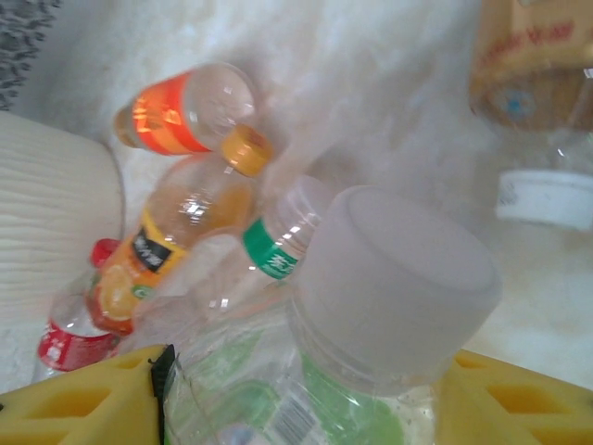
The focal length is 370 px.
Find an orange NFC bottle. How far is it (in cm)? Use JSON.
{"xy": [183, 115], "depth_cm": 22.8}
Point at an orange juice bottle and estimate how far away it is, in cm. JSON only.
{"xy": [202, 199], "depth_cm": 23.6}
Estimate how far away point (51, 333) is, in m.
0.329
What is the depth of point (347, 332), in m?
0.069
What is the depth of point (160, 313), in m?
0.265
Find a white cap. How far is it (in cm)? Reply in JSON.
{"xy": [544, 197], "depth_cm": 11.9}
